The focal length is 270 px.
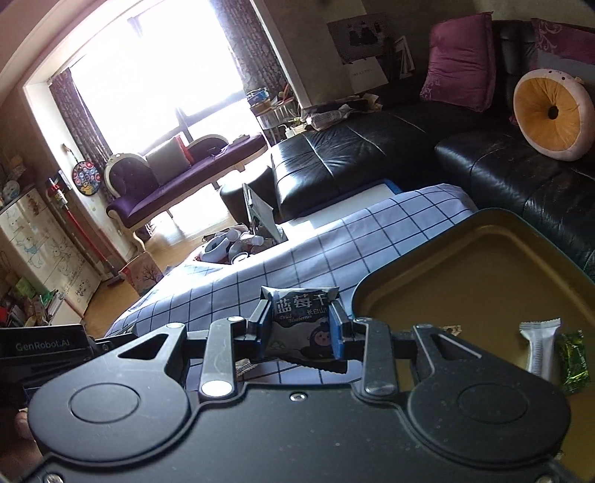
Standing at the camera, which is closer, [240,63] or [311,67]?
[311,67]

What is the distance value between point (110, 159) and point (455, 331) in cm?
304.3

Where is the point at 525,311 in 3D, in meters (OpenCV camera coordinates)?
(0.200, 0.063, 0.183)

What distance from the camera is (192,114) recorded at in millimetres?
2432

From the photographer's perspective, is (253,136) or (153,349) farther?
(253,136)

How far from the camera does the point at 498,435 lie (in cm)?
3.3

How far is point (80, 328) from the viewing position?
104mm

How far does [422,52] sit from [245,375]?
2296 mm

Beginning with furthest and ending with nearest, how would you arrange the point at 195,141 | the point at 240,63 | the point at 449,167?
the point at 195,141 > the point at 240,63 > the point at 449,167

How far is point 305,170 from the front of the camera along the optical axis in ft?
4.157

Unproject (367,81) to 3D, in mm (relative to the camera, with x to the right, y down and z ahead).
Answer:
(492, -1190, 1779)

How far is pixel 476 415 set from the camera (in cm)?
4.0

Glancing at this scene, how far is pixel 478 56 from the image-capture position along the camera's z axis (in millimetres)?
983

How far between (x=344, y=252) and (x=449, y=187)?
20.6 cm

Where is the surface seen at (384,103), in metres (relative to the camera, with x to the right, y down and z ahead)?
(0.537, -0.890, 1.582)

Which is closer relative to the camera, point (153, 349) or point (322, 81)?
point (153, 349)

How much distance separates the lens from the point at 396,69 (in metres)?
1.762

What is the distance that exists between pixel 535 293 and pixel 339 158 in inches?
43.57

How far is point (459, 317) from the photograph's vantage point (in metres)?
0.215

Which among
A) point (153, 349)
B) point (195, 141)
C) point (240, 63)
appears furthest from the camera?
point (195, 141)

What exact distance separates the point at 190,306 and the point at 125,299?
1896 millimetres

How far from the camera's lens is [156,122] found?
7.812ft

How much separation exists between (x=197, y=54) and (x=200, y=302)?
266.4 centimetres
